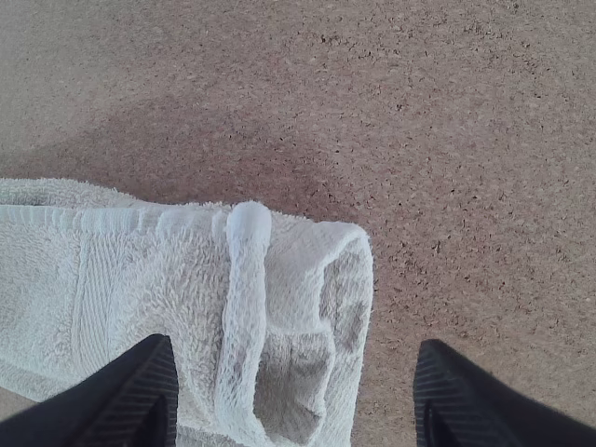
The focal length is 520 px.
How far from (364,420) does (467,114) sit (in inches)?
4.38

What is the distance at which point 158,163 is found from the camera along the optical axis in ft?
0.622

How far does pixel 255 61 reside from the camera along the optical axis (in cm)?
17.5

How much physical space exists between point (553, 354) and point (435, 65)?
0.344 feet

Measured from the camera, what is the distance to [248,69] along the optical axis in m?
0.176

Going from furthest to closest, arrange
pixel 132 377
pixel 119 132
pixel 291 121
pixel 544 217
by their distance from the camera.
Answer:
pixel 119 132 → pixel 291 121 → pixel 544 217 → pixel 132 377

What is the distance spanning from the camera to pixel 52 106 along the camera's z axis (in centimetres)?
20.7

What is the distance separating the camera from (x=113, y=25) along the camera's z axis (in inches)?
7.62

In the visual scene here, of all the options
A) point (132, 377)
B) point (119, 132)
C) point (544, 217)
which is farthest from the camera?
point (119, 132)

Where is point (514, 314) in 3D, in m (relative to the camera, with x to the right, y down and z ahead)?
(0.069, 0.026, 0.154)

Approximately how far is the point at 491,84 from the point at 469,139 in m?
0.021

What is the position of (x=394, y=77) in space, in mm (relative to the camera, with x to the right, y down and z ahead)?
(30, -52, 161)

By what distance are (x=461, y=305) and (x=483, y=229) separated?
26 mm

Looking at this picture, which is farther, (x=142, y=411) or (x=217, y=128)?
(x=217, y=128)

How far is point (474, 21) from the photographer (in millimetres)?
151

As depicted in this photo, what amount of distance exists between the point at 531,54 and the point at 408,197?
67 mm

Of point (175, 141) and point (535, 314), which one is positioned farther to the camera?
point (175, 141)

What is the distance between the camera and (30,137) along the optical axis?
8.36 inches

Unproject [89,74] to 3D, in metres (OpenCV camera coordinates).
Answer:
(-0.095, -0.071, 0.199)

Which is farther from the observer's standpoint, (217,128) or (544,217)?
(217,128)

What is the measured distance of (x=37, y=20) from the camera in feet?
0.687

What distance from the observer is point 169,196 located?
0.620 feet

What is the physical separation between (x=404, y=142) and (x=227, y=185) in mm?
64
